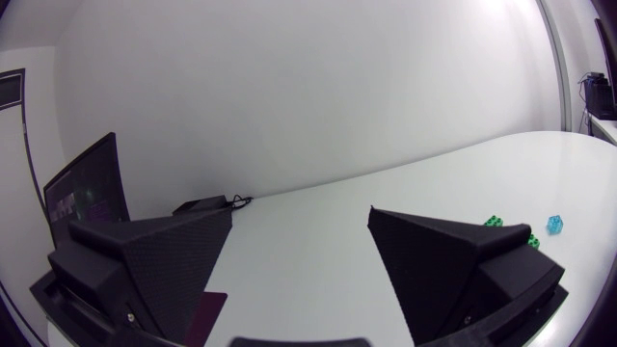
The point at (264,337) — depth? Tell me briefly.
25.6 centimetres, roughly.
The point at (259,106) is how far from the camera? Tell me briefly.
Looks like 79.1 centimetres.
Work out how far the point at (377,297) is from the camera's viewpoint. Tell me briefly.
About 28.2 centimetres from the camera.
